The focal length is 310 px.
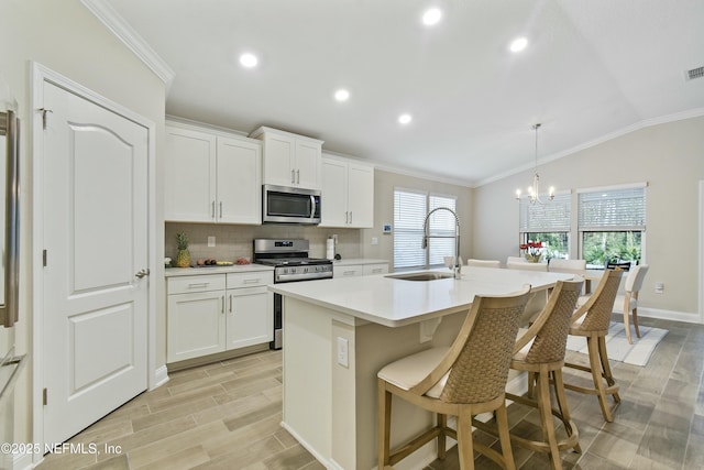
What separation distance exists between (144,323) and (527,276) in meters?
3.07

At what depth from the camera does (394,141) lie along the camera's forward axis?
4.59m

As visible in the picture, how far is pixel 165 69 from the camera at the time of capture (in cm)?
260

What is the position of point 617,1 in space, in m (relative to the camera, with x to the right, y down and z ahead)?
(2.13, -1.87, 2.53)

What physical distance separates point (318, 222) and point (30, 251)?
269 centimetres

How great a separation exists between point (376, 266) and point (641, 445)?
121 inches

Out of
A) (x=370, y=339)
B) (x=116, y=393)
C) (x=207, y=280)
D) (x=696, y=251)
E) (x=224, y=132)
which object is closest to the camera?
(x=370, y=339)

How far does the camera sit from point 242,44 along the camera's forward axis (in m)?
2.48

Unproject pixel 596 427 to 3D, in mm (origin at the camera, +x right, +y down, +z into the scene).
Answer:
(1578, 1242, 2029)

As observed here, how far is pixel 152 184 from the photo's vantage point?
249 centimetres

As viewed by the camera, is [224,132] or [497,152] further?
[497,152]

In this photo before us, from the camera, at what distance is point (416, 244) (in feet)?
19.4

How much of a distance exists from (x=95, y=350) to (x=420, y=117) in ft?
12.8

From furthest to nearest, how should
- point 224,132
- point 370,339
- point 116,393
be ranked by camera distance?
point 224,132, point 116,393, point 370,339

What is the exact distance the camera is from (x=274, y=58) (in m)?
2.68

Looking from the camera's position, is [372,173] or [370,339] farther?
[372,173]

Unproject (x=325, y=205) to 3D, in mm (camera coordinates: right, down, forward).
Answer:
(-361, -398, 4219)

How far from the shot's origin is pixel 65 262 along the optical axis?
1.86 m

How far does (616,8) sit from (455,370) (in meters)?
3.30

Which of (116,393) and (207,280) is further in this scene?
(207,280)

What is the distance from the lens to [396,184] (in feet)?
18.4

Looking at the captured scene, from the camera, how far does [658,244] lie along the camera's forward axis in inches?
190

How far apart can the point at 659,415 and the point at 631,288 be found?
2.12 m
